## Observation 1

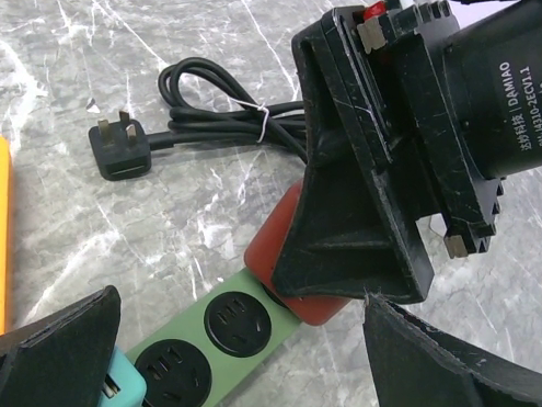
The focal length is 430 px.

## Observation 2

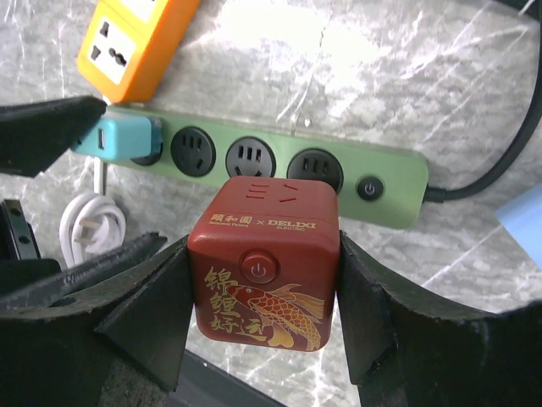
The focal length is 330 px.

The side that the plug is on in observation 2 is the left.
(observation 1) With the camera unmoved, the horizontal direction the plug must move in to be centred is right.
